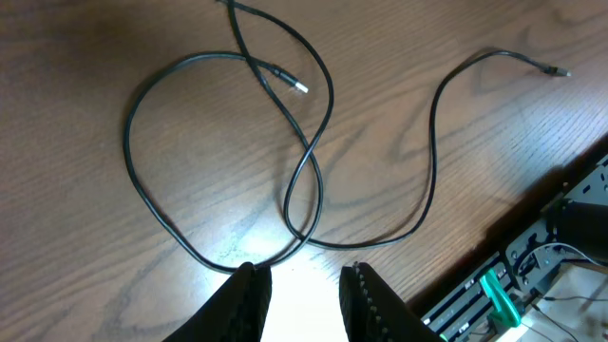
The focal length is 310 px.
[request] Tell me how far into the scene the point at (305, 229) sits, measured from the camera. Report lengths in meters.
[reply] 0.302
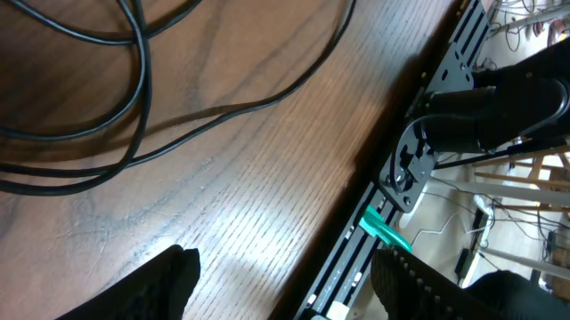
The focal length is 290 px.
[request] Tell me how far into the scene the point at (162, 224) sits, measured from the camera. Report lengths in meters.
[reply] 0.198
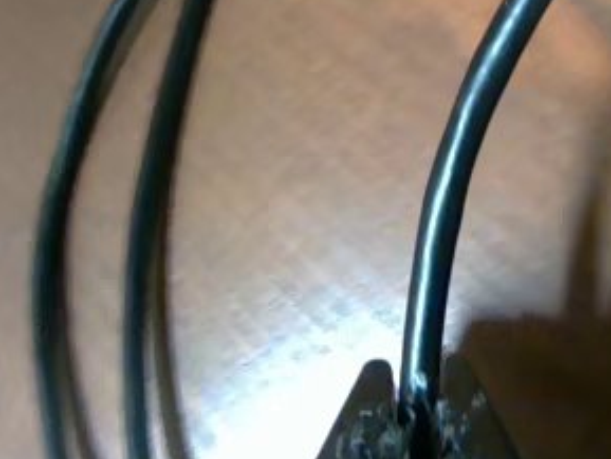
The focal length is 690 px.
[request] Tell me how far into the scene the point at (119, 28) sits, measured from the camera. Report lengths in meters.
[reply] 0.145
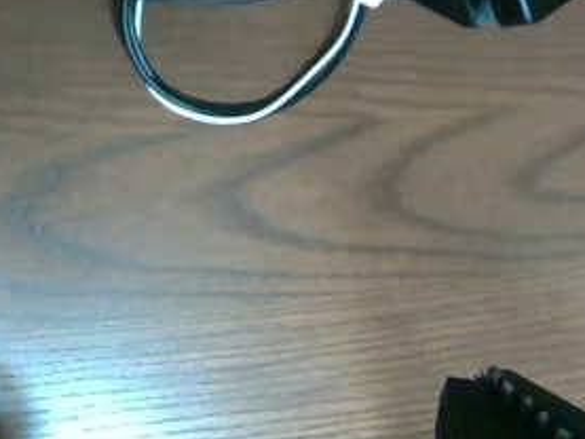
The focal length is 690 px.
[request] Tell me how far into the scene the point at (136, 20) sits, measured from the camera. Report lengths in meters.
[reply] 0.348
